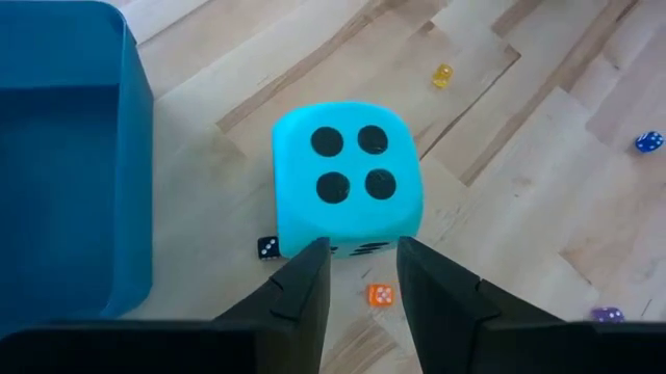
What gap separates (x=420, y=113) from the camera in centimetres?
28.9

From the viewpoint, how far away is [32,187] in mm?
223

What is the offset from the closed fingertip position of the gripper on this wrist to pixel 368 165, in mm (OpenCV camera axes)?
(7, -32, 69)

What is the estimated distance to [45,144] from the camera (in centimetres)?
23.2

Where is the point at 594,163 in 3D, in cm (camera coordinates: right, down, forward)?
(23.3, -2.4, 30.1)

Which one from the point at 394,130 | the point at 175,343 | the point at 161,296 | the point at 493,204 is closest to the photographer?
the point at 175,343

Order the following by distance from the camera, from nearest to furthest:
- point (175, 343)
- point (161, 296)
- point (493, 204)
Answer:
point (175, 343) < point (161, 296) < point (493, 204)

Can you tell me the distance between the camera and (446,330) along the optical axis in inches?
2.83

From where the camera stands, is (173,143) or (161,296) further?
(173,143)

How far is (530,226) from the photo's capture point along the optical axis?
0.27m

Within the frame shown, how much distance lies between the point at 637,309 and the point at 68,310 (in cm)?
40.7

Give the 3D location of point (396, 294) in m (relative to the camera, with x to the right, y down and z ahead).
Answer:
(0.043, 0.074, 0.239)

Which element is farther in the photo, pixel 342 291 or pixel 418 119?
pixel 418 119

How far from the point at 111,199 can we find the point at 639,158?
1.459 ft

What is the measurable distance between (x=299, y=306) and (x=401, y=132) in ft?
0.47

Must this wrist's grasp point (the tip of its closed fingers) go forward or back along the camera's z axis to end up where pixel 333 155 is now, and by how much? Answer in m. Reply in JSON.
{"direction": "forward", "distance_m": 0.067}

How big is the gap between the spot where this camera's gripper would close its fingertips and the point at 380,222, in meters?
0.06

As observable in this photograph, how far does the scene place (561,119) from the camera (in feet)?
1.02

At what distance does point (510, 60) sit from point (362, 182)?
0.808ft

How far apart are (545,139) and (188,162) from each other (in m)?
0.30

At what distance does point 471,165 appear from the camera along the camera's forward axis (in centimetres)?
28.0

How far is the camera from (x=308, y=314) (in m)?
0.07

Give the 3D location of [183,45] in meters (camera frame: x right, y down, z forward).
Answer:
(-0.124, -0.118, 0.273)

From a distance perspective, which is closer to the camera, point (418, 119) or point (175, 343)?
point (175, 343)

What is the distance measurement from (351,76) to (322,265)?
0.779 feet

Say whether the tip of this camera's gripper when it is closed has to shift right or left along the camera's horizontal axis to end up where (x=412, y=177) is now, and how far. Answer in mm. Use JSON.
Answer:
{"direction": "right", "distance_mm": 31}

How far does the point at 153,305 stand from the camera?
213mm
